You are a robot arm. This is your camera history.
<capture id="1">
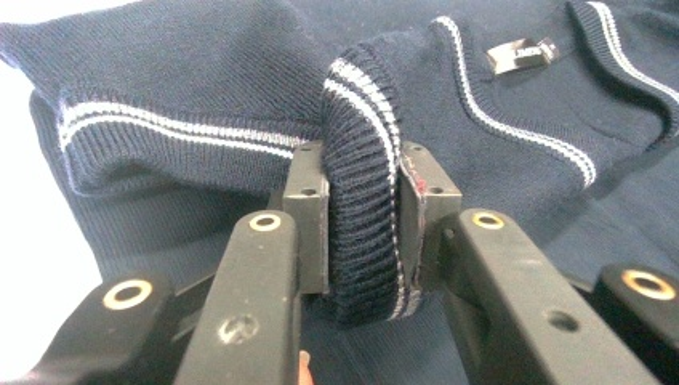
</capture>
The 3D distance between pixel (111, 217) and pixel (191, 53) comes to 2.5 inches.
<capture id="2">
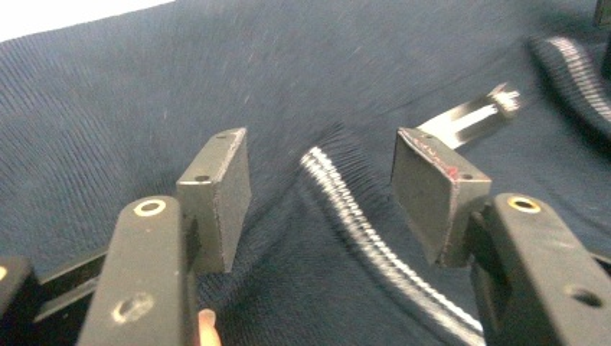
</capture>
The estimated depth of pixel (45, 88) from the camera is 4.7 inches.
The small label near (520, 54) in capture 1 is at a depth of 7.7 inches.
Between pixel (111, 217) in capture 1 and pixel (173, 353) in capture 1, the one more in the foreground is pixel (173, 353) in capture 1.
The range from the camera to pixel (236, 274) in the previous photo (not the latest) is 2.4 inches.
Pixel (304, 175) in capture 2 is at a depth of 5.0 inches.
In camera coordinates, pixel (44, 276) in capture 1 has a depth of 4.7 inches.
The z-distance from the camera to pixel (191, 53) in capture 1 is 5.0 inches.
